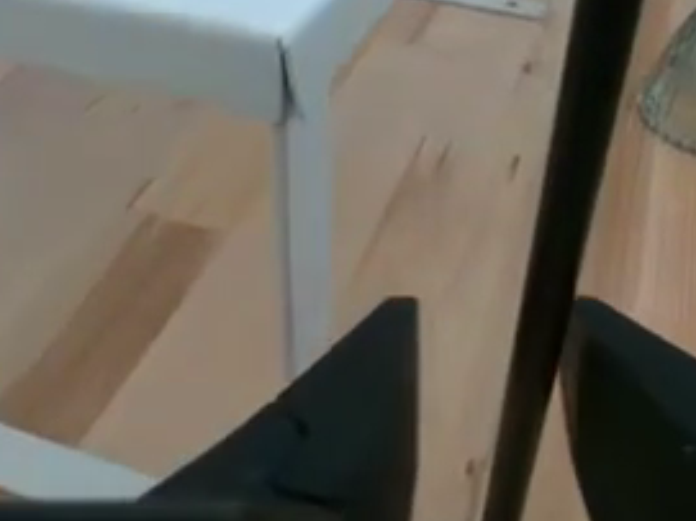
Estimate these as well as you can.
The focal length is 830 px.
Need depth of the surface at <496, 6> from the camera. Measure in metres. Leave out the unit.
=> 0.431
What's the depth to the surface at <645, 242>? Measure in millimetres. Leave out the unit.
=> 290
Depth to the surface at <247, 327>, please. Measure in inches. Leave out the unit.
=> 10.3
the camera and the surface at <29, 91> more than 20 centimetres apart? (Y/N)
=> Y
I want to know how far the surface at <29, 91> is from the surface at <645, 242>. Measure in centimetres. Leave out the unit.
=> 26.4
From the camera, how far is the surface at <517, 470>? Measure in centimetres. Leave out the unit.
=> 11.5
